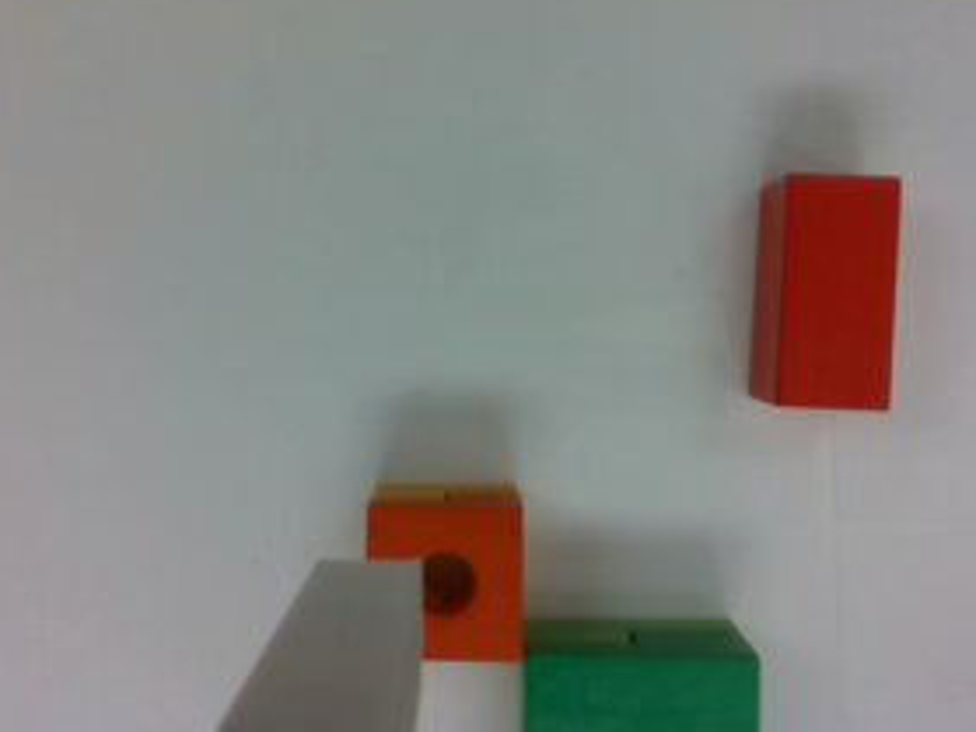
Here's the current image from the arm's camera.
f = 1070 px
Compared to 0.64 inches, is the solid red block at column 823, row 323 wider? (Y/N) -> Y
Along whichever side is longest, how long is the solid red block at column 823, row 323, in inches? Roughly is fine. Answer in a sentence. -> I'd say 2 inches.
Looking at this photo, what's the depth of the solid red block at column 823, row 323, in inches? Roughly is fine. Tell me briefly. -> Looks like 11 inches.
